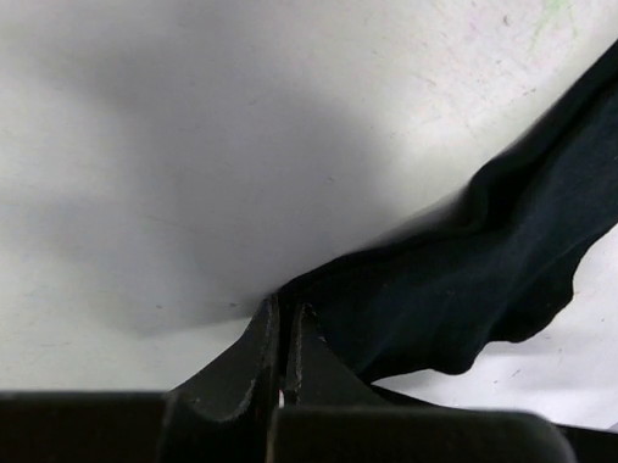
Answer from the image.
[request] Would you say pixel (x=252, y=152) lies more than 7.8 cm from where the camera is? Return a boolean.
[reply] true
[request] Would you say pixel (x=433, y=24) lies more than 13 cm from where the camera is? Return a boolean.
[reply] false
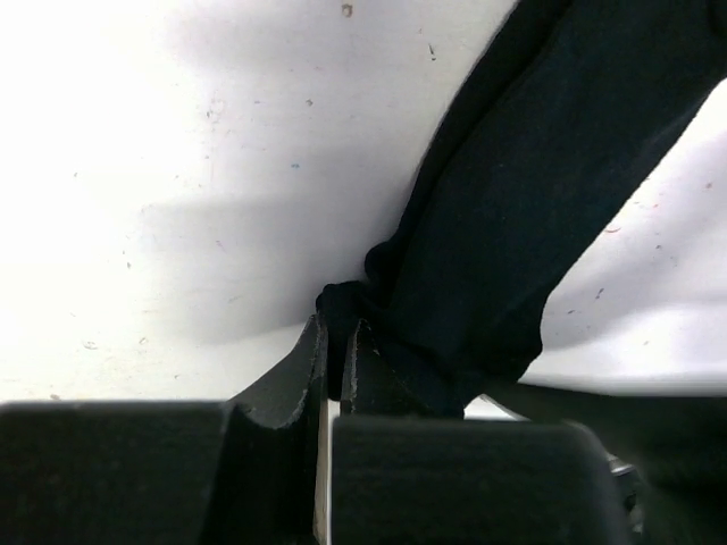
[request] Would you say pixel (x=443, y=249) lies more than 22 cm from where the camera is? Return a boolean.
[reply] false
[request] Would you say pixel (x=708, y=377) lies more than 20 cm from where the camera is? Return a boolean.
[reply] true
